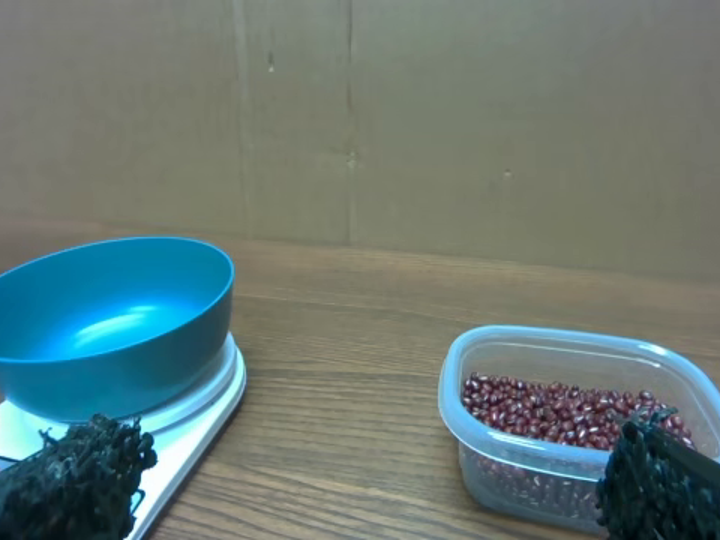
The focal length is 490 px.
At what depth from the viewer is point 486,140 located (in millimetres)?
556

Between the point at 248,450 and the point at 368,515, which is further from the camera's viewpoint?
the point at 248,450

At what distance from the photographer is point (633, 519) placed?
0.086 meters

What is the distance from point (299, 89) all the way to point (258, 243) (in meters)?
0.207

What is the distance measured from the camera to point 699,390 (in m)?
0.279

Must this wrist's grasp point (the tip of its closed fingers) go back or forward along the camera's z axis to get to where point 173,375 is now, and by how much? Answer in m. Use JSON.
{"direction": "forward", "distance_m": 0.202}

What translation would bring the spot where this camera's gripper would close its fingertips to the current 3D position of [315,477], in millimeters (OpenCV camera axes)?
(-31, 98, 215)

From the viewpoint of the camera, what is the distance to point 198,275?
395mm

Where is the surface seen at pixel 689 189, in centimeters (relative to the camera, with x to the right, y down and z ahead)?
(36.6, -8.9, 52.2)

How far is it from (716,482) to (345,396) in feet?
1.070

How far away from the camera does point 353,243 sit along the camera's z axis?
649 millimetres

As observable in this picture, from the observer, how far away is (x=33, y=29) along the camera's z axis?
641mm

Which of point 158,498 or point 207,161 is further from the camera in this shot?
point 207,161

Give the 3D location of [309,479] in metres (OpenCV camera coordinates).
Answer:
(-0.031, 0.132, 0.309)

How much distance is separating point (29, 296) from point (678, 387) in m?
0.446

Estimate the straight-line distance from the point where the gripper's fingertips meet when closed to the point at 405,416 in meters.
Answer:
0.277

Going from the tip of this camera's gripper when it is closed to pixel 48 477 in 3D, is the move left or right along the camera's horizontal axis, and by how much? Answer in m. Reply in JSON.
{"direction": "left", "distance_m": 0.048}

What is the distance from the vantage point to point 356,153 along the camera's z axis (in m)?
0.600

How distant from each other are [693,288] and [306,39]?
0.529 meters

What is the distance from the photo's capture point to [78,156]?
702 millimetres

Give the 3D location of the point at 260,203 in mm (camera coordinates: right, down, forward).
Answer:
(-133, -90, 659)

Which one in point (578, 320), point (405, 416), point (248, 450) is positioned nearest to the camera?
point (248, 450)

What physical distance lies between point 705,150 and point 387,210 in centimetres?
35.8

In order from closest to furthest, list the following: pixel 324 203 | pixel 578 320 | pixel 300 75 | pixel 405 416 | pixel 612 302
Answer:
pixel 405 416 → pixel 578 320 → pixel 612 302 → pixel 300 75 → pixel 324 203

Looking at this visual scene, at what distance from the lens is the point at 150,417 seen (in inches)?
12.08

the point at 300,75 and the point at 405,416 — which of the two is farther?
the point at 300,75

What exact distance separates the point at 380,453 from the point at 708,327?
0.362 metres
